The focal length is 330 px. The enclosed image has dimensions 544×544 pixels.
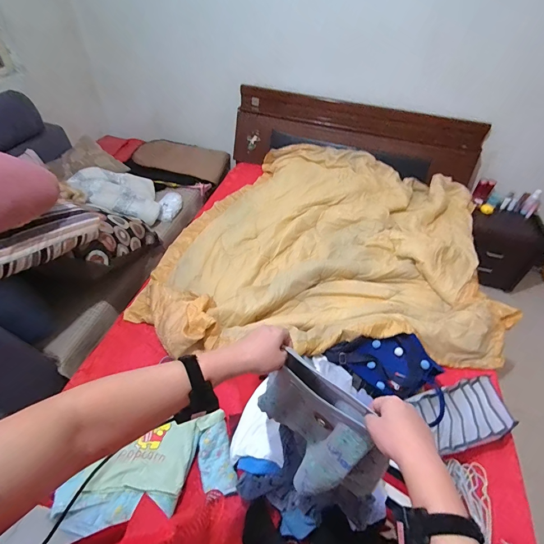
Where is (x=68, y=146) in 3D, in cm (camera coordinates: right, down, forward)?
(-131.9, -81.3, 213.1)

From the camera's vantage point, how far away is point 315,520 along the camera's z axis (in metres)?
0.812

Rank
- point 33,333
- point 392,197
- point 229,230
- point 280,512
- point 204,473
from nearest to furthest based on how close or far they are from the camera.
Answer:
point 280,512 → point 204,473 → point 33,333 → point 229,230 → point 392,197

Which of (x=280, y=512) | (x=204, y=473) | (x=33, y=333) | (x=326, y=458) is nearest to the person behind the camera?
(x=326, y=458)

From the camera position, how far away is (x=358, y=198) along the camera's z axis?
1961 millimetres

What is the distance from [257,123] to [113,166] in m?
1.017

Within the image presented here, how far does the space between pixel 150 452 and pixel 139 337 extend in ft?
1.552

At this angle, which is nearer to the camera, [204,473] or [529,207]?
[204,473]

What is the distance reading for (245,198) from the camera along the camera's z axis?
2.020m

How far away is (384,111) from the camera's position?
214.3cm

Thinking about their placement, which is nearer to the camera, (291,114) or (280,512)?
(280,512)

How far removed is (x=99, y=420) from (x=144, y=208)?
172.9 cm

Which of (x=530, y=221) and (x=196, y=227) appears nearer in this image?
(x=196, y=227)

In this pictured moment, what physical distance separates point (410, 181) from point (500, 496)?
5.682ft

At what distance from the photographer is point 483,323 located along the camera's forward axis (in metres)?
1.301

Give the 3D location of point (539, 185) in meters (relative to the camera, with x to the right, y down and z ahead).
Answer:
(1.713, -0.555, 2.104)

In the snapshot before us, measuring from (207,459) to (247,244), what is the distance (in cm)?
99.7

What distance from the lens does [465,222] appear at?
1.937 metres

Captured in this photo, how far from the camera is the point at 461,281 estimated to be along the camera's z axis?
1.561m

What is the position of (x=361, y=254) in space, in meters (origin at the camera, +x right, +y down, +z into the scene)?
(0.471, -0.093, 1.728)

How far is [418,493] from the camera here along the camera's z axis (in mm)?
394

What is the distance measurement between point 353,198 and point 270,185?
53.0 cm

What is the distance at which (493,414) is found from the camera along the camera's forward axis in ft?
3.528
